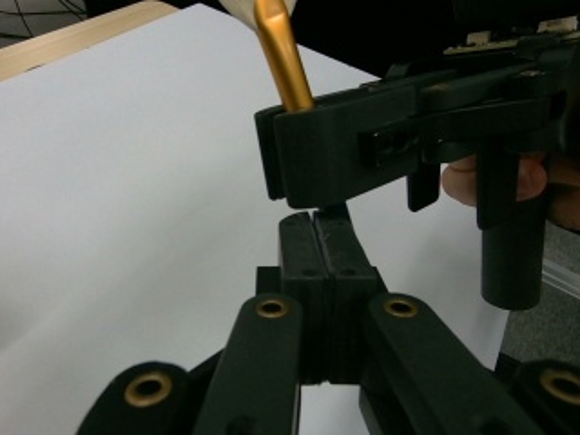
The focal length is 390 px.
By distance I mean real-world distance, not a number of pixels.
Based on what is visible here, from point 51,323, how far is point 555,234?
4.986ft

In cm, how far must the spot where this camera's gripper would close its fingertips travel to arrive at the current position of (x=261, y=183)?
23.7

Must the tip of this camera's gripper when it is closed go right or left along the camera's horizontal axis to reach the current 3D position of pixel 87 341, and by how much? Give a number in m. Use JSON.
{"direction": "left", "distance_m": 0.128}

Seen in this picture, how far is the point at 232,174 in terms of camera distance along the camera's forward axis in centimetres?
35.0

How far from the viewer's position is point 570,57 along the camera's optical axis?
12.1cm

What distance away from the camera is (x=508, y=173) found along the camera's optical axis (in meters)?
0.143

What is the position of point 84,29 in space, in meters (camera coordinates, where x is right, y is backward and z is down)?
(-0.274, -0.513, -0.250)

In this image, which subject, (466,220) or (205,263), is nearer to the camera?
(205,263)

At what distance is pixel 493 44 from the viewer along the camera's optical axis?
16.1cm

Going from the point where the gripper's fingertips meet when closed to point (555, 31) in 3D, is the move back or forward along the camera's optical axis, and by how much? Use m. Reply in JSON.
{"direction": "forward", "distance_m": 0.034}

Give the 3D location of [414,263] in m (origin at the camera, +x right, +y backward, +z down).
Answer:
(0.098, -0.314, 0.037)

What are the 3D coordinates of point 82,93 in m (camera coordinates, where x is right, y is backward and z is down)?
(-0.212, -0.393, -0.127)

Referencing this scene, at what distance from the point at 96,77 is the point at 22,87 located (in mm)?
71

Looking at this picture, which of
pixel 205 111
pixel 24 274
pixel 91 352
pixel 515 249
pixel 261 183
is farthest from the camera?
pixel 205 111

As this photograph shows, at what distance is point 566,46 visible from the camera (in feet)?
0.415

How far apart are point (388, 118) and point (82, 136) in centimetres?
32.9

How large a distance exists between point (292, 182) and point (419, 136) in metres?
0.045

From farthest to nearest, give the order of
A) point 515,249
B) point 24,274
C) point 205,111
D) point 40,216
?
point 205,111, point 40,216, point 24,274, point 515,249

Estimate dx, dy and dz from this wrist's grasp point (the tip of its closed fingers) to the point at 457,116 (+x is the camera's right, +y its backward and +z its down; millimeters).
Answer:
(43, -3, -37)

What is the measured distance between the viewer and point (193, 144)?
368 mm

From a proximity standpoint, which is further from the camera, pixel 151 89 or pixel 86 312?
pixel 151 89

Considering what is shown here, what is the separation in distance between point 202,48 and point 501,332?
447 mm

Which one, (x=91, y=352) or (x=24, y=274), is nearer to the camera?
(x=91, y=352)

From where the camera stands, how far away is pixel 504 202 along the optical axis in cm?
14.7

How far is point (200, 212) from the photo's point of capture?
0.314m

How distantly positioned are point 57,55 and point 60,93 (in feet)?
0.371

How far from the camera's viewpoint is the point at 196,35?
51.4cm
